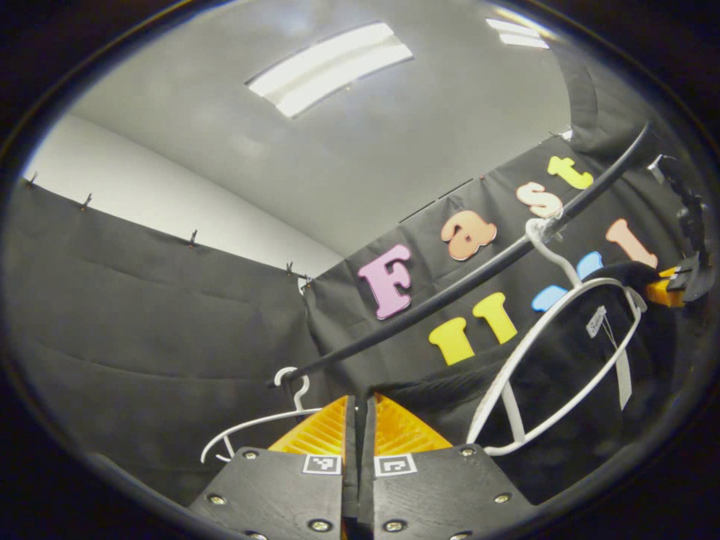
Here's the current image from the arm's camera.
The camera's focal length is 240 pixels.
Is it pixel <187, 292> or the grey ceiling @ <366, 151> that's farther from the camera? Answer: the grey ceiling @ <366, 151>
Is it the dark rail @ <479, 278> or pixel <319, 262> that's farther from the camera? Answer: pixel <319, 262>
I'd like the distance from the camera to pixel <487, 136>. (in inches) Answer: I'd say 68.6in.
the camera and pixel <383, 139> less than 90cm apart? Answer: nope
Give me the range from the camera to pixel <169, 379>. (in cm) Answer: It's about 50.6cm away.
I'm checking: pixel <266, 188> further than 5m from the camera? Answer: nope
